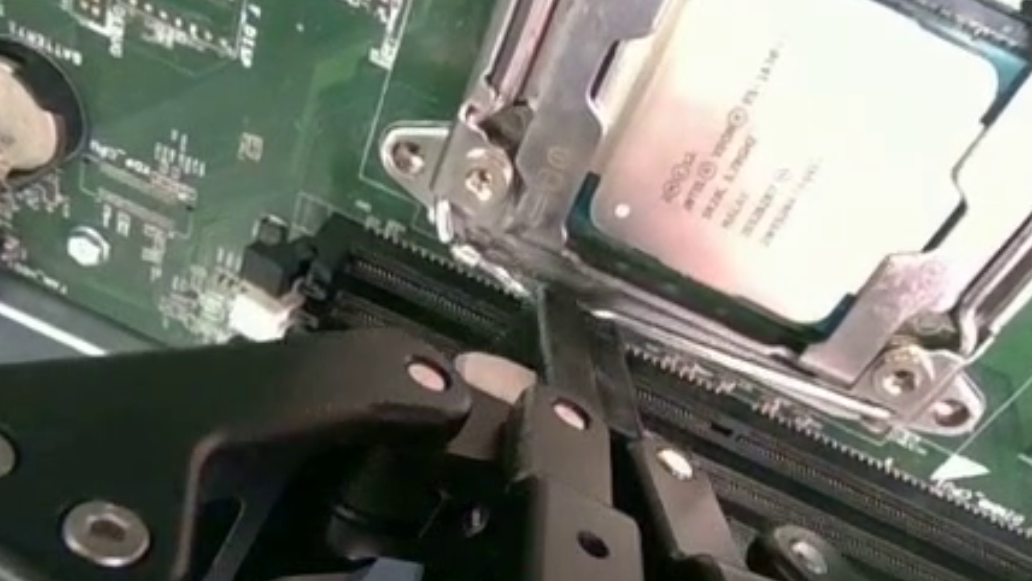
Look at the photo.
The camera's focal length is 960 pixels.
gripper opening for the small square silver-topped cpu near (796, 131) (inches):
2
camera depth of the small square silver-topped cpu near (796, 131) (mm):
124
